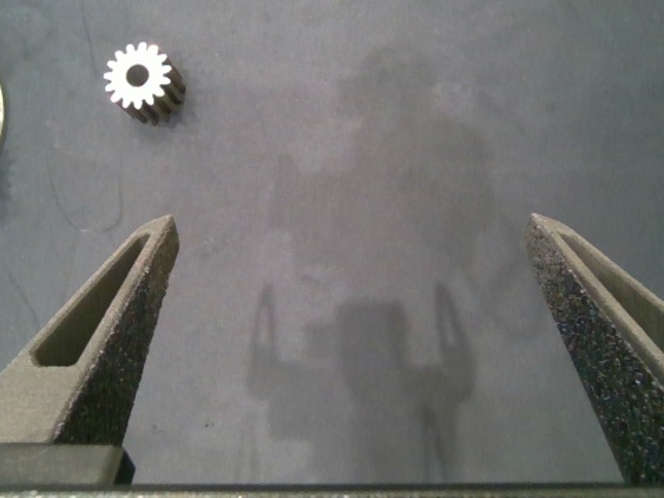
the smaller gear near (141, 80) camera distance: 274 millimeters
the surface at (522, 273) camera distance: 272 millimeters
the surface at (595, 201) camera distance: 275 millimeters
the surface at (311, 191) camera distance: 281 millimeters
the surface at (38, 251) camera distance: 281 millimeters
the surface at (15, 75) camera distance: 294 millimeters
